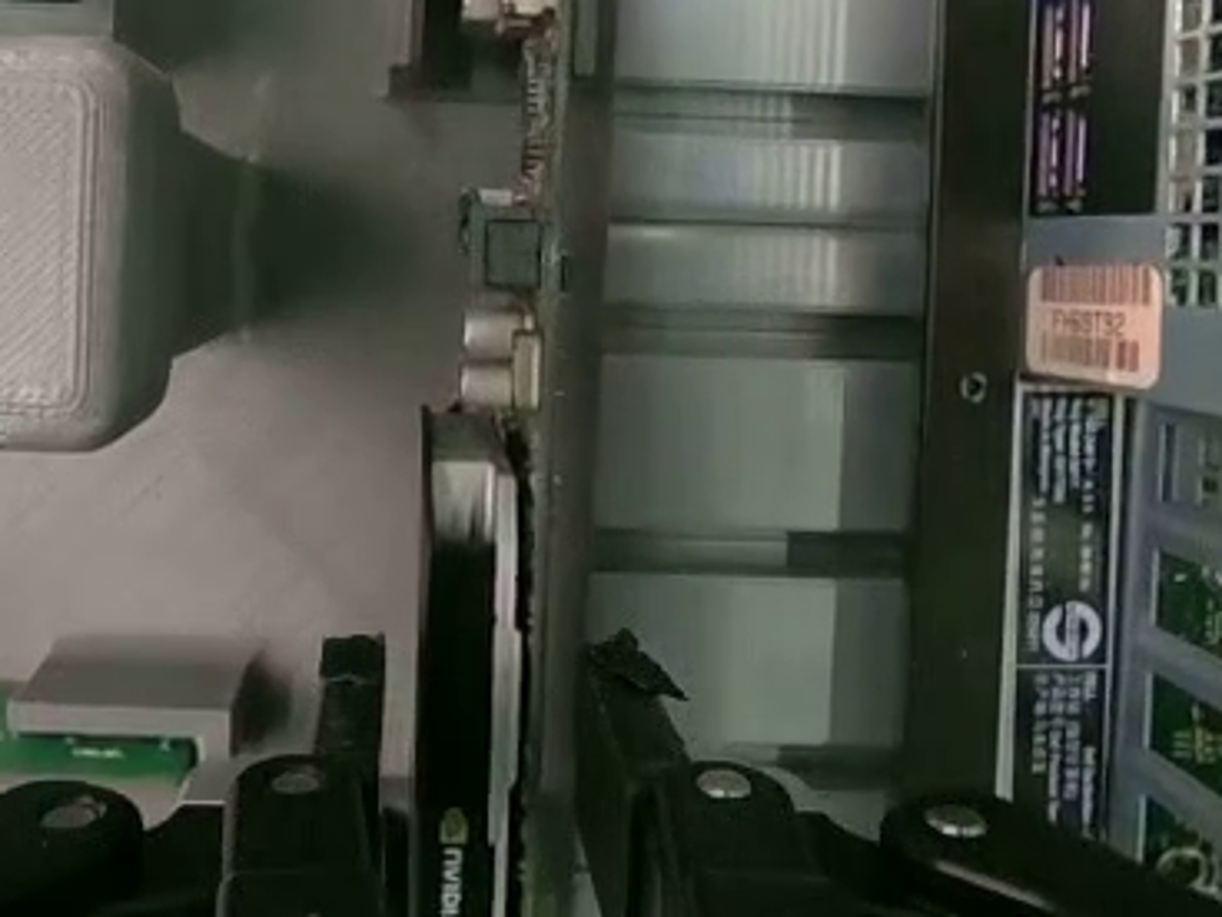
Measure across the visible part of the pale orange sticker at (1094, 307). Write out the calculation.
Actual size ≈ 1.8 cm
Opposite edges: (1094, 264), (1094, 383)
Size in pixels = 383 - 264 = 119 px
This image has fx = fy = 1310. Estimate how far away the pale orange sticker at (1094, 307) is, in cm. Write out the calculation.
Depth = focal length × actual size / size in pixels = 1310 × 1.8 / 119 = 19.8 cm
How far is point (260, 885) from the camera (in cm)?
8.8
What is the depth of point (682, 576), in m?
0.236
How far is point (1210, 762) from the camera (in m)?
0.220
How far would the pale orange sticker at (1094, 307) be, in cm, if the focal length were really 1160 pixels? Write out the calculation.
Depth = focal length × actual size / size in pixels = 1160 × 1.8 / 119 = 17.5 cm
